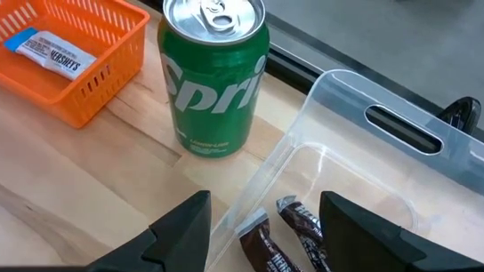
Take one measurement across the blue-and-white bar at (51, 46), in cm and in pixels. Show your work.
Real span ≈ 3.3 cm
Endpoints: (42, 66), (57, 35)
Span in pixels = √((57 - 42)² + (66 - 35)²) = 34 px
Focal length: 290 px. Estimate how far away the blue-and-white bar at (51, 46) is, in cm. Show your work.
Depth = focal length · real span / span in pixels = 290 · 3.3 / 34 = 28.1 cm
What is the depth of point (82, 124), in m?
0.243
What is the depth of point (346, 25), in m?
1.641
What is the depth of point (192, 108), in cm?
18.1
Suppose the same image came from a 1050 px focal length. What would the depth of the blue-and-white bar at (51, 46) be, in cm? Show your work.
Depth = focal length · real span / span in pixels = 1050 · 3.3 / 34 = 101.9 cm
